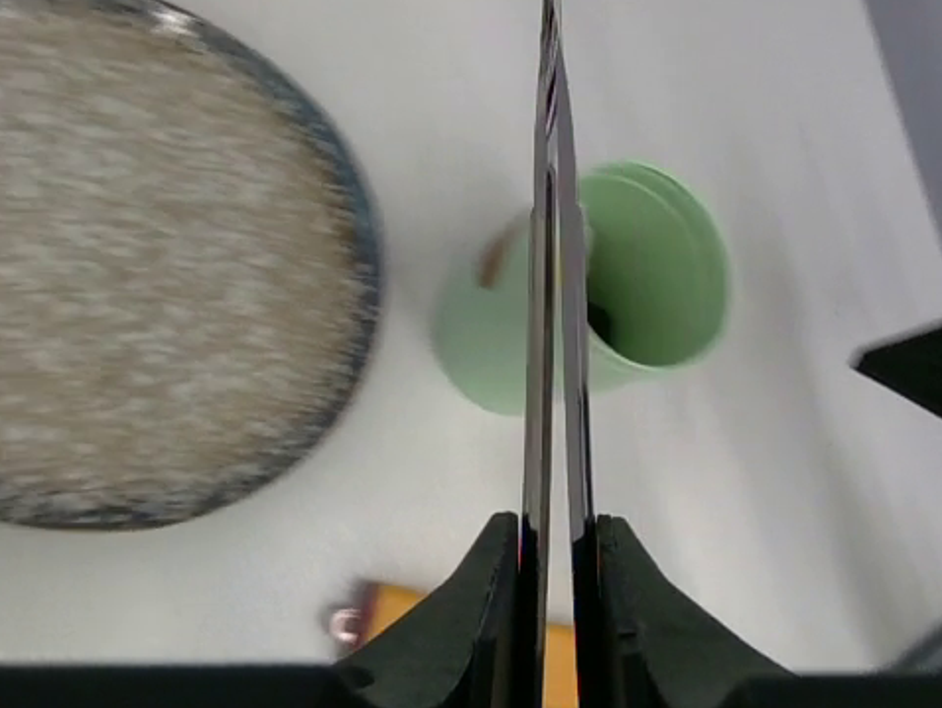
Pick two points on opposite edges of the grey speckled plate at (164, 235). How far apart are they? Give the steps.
Real size ≈ 27.0 cm
Opposite edges: (162, 2), (162, 523)
Size in pixels = 523 - 2 = 521 px
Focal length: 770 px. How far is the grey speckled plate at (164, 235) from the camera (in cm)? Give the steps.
Distance = focal length * real size / size in pixels = 770 * 27.0 / 521 = 39.9 cm
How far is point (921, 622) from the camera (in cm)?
67.3
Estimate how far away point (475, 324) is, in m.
0.418
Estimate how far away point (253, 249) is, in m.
0.416
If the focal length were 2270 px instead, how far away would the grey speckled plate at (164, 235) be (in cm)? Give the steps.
Distance = focal length * real size / size in pixels = 2270 * 27.0 / 521 = 117.6 cm
